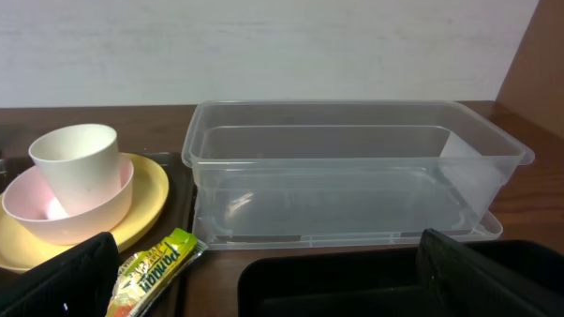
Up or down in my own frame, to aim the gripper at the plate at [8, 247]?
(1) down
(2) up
(1)
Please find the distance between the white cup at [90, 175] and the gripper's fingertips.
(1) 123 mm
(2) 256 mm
(2)
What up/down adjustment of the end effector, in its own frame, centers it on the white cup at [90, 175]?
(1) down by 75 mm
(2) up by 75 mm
(1)
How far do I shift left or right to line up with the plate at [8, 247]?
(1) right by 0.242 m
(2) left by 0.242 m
(2)
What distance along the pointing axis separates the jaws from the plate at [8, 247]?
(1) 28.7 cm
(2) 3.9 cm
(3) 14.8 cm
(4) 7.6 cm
(3)
